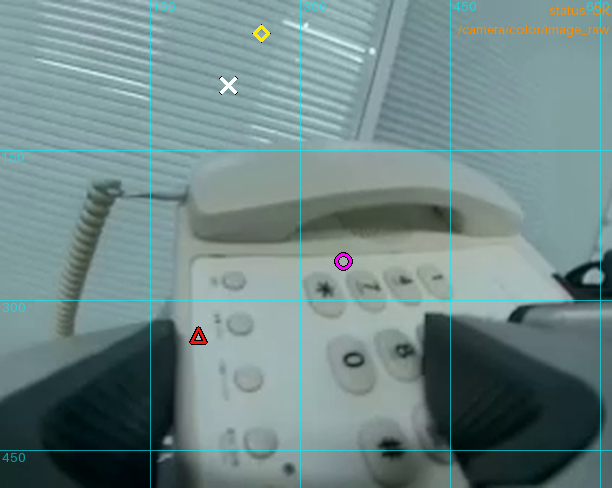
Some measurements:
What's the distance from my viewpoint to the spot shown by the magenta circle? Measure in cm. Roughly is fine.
Its depth is about 11 centimeters.

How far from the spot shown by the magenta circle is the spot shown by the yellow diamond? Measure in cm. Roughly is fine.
They're about 63 centimeters apart.

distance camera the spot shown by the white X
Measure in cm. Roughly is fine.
Estimated at 60 centimeters.

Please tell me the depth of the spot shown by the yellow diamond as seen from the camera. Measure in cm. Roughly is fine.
About 57 centimeters.

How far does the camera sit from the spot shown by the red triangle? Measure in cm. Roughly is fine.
Approximately 10 centimeters.

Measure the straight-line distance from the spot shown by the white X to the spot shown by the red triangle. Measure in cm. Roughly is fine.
Roughly 62 centimeters in a straight line.

